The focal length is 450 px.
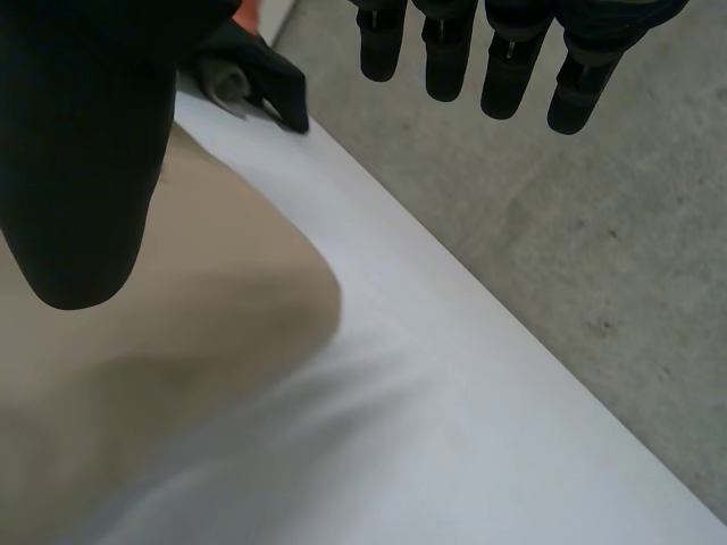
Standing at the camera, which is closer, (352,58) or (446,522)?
(446,522)

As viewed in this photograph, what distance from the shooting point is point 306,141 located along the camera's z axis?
2.256ft

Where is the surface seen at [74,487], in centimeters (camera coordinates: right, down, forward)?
(-10.2, 7.8, 15.8)

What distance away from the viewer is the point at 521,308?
0.63 metres

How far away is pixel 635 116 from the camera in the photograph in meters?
0.55

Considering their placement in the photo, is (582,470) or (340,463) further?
(582,470)

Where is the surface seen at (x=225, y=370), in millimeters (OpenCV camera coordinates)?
(-72, 54, 239)

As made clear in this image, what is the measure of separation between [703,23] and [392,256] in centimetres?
44.4

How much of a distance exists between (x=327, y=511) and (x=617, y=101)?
23.04 inches

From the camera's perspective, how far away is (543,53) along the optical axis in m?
0.61

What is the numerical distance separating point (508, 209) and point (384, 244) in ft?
0.71

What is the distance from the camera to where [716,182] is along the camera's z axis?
1.655 feet

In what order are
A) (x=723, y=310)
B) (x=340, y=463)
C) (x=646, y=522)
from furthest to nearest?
1. (x=723, y=310)
2. (x=646, y=522)
3. (x=340, y=463)

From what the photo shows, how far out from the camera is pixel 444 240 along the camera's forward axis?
2.287 feet

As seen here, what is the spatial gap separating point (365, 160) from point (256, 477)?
0.64 meters

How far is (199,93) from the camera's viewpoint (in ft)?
1.80

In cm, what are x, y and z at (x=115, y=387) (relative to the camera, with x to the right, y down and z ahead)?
(-10.6, 5.2, 19.3)

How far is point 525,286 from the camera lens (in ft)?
2.06

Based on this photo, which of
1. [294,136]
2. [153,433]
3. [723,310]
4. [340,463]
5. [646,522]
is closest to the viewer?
[153,433]

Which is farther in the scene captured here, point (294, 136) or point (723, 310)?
point (294, 136)

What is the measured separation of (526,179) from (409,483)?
0.49 meters

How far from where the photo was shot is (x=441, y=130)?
697mm

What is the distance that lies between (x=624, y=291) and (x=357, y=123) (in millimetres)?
496
